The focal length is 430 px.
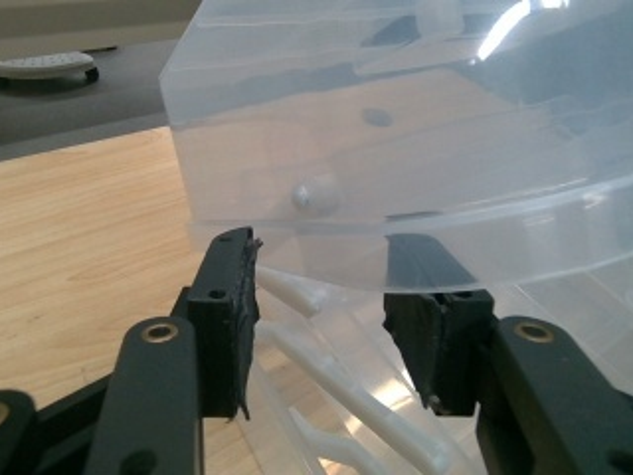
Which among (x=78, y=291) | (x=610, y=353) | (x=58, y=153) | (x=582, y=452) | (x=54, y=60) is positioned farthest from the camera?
(x=54, y=60)

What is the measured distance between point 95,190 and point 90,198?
0.042ft

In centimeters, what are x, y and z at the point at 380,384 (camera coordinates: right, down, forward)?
(4.1, 9.6, 28.4)

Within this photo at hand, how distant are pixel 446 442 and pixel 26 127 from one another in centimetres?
167.8

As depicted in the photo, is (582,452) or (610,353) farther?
(610,353)

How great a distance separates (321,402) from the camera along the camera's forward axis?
10.91 inches

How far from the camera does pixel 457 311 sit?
0.248 feet

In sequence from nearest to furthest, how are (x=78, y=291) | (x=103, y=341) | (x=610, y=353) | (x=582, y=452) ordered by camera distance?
(x=582, y=452), (x=103, y=341), (x=78, y=291), (x=610, y=353)

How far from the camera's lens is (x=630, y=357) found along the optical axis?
33.4 centimetres

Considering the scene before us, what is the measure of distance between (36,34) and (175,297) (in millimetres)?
1203

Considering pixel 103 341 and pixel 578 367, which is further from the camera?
pixel 103 341

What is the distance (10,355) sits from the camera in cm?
26.1

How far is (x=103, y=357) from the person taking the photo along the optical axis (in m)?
0.27

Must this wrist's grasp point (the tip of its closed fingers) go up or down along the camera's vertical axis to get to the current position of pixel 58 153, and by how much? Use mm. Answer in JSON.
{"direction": "up", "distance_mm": 94}

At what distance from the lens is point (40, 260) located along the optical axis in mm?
317

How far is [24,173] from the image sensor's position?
1.270 feet

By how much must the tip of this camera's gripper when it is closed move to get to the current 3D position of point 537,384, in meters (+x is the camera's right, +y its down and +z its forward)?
(0.030, 0.012, -0.055)

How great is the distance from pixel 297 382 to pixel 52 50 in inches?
51.80

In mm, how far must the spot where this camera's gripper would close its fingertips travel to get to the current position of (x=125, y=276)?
255

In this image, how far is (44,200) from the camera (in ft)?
1.20

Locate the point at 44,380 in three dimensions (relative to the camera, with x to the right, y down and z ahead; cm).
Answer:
(-17.1, 9.0, 25.3)

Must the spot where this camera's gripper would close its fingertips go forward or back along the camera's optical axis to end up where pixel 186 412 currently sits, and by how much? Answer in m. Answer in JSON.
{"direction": "back", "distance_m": 0.063}

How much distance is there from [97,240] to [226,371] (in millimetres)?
316

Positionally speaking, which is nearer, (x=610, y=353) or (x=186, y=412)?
(x=186, y=412)

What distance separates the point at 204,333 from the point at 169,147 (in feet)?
1.38

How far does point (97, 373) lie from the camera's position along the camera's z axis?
26.3cm

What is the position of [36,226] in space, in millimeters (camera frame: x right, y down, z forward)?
(-237, -9, 341)
